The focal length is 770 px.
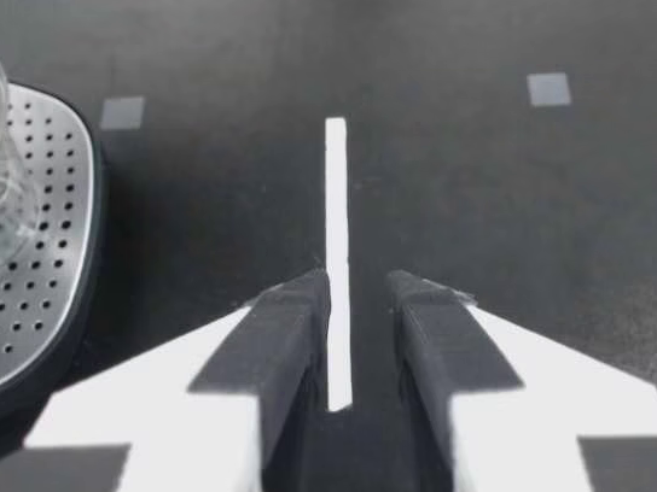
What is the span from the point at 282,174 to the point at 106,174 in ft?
0.259

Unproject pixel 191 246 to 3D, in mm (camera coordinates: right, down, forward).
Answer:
(-62, 0, 351)

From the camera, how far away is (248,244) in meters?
0.349

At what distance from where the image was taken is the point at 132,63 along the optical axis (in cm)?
40.0

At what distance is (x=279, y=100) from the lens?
38.2 centimetres

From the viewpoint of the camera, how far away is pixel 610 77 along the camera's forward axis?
37.1 centimetres

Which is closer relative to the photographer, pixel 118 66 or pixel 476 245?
pixel 476 245

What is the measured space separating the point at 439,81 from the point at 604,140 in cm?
8.4

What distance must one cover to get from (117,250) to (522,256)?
0.181 meters

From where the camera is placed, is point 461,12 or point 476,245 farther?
point 461,12

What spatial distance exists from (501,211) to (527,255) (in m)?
0.024

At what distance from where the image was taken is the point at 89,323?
0.338 meters

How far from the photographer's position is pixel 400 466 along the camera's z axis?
0.300 meters

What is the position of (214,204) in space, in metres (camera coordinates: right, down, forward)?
(-0.053, -0.019, 0.360)

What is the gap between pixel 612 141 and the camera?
356mm

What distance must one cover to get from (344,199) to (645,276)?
0.449 feet

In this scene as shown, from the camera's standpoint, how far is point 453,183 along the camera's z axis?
354 millimetres

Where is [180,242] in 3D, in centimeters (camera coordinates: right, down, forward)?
(-6.7, -0.1, 35.2)

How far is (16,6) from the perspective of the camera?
16.67 inches

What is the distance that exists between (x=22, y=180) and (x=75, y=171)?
22 millimetres
